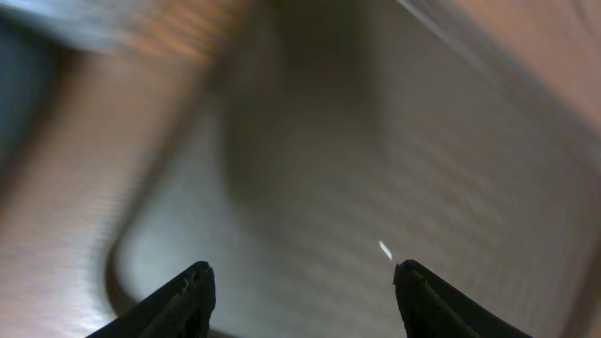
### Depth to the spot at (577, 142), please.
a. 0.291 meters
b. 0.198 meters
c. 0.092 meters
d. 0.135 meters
a.

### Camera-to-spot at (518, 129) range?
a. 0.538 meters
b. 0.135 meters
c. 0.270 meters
c.

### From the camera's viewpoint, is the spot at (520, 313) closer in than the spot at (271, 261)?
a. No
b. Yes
a.

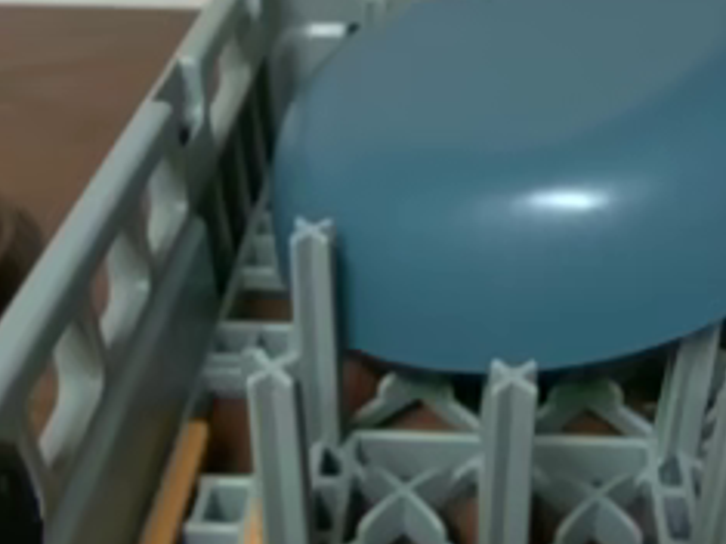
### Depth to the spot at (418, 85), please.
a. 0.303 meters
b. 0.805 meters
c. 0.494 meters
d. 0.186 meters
a.

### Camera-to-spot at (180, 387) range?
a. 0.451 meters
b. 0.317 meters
b.

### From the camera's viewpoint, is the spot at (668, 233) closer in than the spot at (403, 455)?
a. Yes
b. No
a.

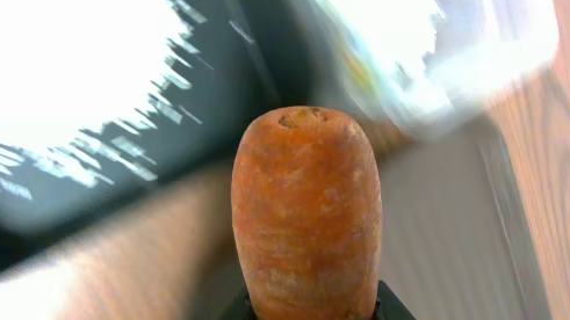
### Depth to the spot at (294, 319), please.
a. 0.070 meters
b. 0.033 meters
a.

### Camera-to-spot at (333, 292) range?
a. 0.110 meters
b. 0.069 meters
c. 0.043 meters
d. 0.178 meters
b.

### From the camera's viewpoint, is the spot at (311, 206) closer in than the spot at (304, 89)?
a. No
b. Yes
b.

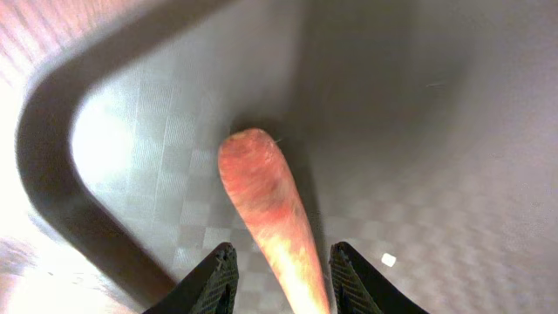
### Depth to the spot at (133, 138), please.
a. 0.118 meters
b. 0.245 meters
a.

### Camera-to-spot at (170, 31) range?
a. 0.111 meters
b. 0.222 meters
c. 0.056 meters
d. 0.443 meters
a.

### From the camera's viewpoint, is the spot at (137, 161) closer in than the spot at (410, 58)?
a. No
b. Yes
b.

